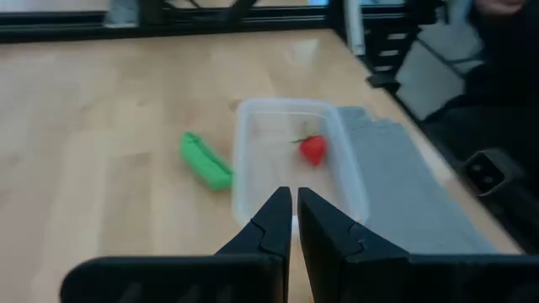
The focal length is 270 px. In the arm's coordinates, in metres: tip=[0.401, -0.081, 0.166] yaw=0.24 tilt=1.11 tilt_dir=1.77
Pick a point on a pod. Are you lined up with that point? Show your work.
Pod: at (206, 160)
Where the gripper would land if lowered straight down: below the picture
Gap right in the picture ~ -0.070 m
Gap up in the picture ~ 0.136 m
Picture right, in the arm's axes = (cos(yaw), sin(yaw)) = (cos(0.24), sin(0.24)) = (0.971, 0.238)
Picture up, in the arm's axes = (-sin(yaw), cos(yaw)) = (-0.238, 0.971)
Move = gap right * picture right + gap up * picture up = -0.070 * (0.971, 0.238) + 0.136 * (-0.238, 0.971) = (-0.100, 0.115) m
New position = tip + move = (0.401, -0.081) + (-0.100, 0.115) = (0.301, 0.034) m
Length of the move = sqrt((-0.100)**2 + 0.115**2) = 0.152 m
Lined up (within 0.02 m)? 0.152 >= 0.02, so no
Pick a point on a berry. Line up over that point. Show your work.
Berry: at (313, 149)
Where the gripper would land if lowered straight down: below the picture
Gap right in the picture ~ 0.051 m
Gap up in the picture ~ 0.167 m
Picture right, in the arm's axes = (cos(yaw), sin(yaw)) = (cos(0.24), sin(0.24)) = (0.971, 0.238)
Picture up, in the arm's axes = (-sin(yaw), cos(yaw)) = (-0.238, 0.971)
Move = gap right * picture right + gap up * picture up = 0.051 * (0.971, 0.238) + 0.167 * (-0.238, 0.971) = (0.010, 0.174) m
New position = tip + move = (0.401, -0.081) + (0.010, 0.174) = (0.411, 0.093) m
Length of the move = sqrt(0.010**2 + 0.174**2) = 0.174 m
Lined up to begin with (within 0.02 m)? 0.174 >= 0.02, so no
